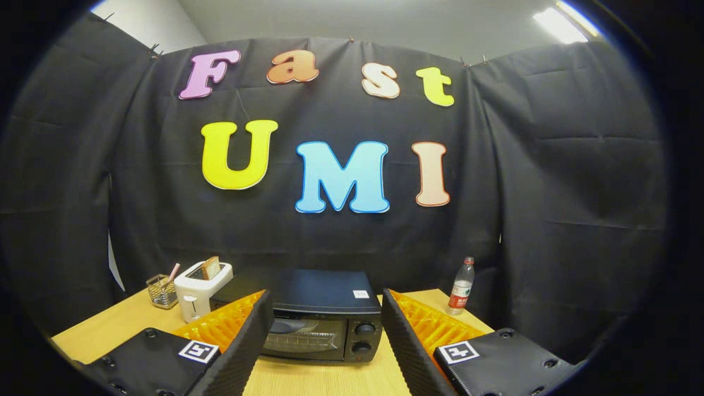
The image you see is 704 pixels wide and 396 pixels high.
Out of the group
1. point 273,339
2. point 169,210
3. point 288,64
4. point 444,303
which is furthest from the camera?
point 288,64

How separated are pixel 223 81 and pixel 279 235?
0.857m

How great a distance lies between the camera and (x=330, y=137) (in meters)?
0.902

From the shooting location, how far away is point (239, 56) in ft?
2.788

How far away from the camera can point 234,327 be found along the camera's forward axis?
8.6cm

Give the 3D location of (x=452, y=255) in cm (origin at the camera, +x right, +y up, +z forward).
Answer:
(45.2, -29.0, 93.8)

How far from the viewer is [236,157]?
2.722 feet

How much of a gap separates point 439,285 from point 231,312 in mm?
1030

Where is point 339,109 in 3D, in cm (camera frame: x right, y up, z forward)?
(-4.5, 43.4, 91.7)

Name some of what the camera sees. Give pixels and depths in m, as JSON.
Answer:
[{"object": "toaster", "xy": [203, 288], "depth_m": 0.400}, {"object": "oven", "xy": [315, 324], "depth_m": 0.347}]

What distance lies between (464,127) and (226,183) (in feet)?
3.651

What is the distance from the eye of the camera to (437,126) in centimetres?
99.1

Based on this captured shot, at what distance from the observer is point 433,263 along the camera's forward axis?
951mm

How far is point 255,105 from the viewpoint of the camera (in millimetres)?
854

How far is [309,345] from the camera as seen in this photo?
352 millimetres

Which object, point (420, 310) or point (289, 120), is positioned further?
point (289, 120)

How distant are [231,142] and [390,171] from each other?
2.201 feet

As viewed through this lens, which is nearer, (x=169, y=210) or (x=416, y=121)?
(x=169, y=210)
